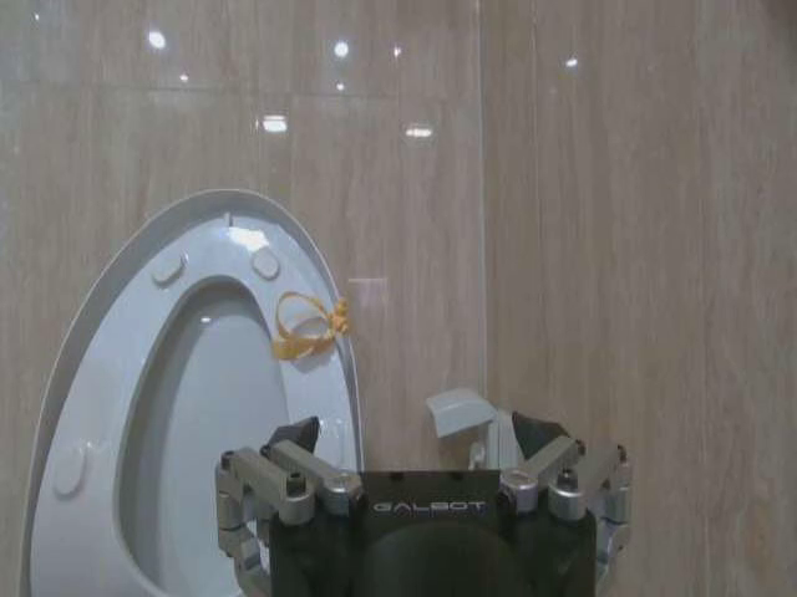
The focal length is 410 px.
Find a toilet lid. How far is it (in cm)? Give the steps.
Position in the image: (167, 379)
Edge pixels: (47, 393), (356, 393)
Size in the image = 356 - 47 = 309 px
True size: about 36.9 cm
Depth = focal length * true size / size in the image = 410 * 36.9 / 309 = 49.0 cm
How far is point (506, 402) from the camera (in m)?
0.829
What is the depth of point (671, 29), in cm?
41.3
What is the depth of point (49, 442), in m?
0.470
